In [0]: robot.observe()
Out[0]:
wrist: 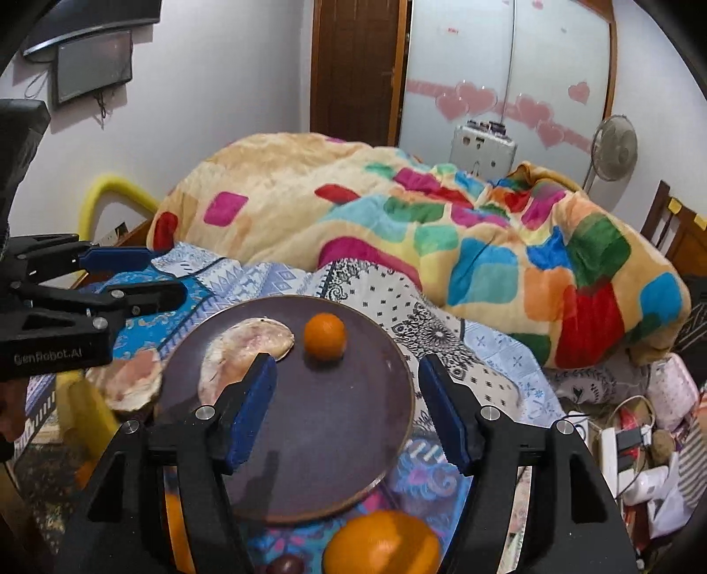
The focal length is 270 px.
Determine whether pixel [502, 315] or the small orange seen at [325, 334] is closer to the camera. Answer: The small orange seen at [325, 334] is nearer.
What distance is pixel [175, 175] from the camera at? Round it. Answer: About 1.19 m from the camera.
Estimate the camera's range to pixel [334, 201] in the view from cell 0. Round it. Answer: Its depth is about 0.51 m.
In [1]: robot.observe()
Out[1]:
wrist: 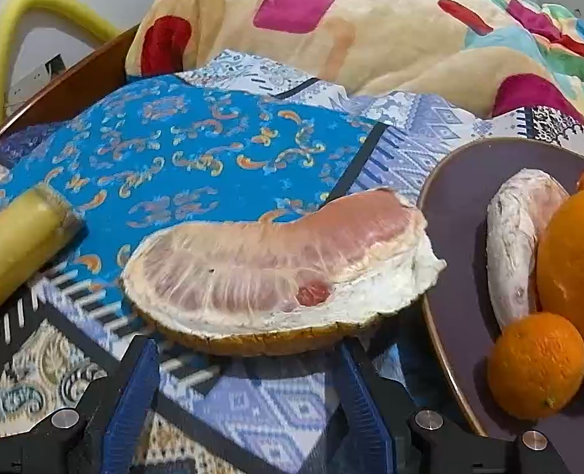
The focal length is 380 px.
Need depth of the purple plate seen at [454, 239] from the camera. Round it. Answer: I'd say 0.14 m.
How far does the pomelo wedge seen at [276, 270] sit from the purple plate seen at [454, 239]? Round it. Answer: Straight line: 0.07 m.
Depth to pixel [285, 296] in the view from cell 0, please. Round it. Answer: Maybe 0.26 m.
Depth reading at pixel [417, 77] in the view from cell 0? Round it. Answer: About 1.33 m from the camera.
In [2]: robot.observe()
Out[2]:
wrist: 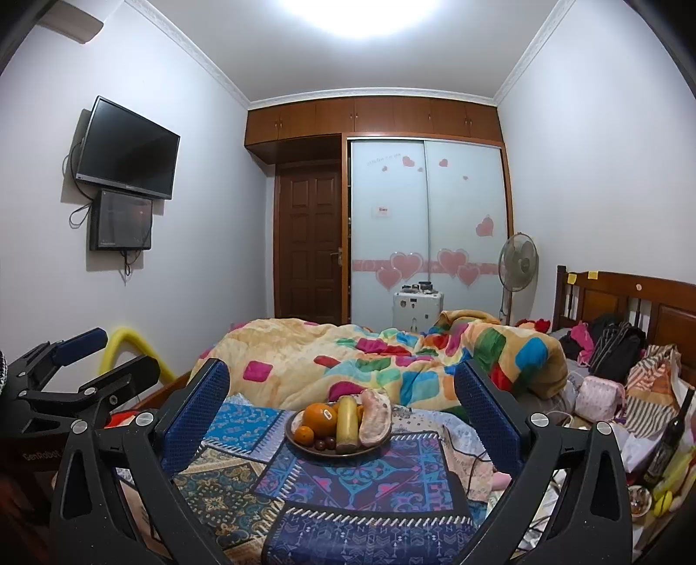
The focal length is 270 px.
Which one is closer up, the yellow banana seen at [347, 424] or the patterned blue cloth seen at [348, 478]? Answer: The patterned blue cloth sits closer.
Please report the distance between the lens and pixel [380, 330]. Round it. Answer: The depth is 2.31 m.
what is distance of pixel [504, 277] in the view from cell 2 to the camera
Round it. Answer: About 1.62 m from the camera.
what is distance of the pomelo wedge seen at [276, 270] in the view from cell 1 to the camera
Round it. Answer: 0.12 m or so.
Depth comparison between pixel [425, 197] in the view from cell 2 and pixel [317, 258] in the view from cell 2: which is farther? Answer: Pixel [317, 258] in the view from cell 2, by depth.
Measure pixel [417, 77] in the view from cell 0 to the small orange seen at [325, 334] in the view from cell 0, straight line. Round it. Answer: It comes to 1.89 m.
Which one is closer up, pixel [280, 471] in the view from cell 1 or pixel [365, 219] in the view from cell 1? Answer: Pixel [280, 471] in the view from cell 1 is nearer.
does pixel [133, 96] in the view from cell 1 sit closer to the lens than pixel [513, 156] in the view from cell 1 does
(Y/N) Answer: N.
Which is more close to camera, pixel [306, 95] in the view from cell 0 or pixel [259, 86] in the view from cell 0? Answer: Going with pixel [259, 86] in the view from cell 0.
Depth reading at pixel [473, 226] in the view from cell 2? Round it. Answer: Depth: 2.09 m.
